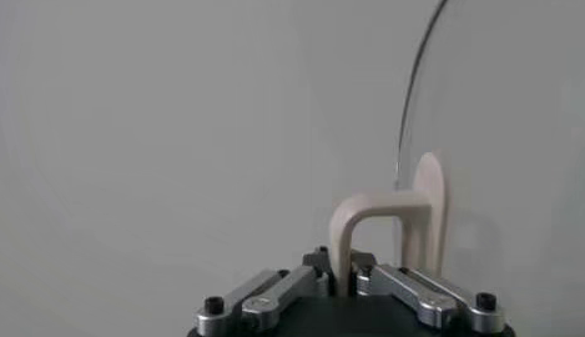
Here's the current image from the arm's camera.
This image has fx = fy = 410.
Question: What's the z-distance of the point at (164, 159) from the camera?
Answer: 667 mm

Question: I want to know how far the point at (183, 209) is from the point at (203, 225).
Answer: 42 mm

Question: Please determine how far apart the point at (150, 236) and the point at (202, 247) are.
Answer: 95 mm

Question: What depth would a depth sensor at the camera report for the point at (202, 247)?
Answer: 691 mm

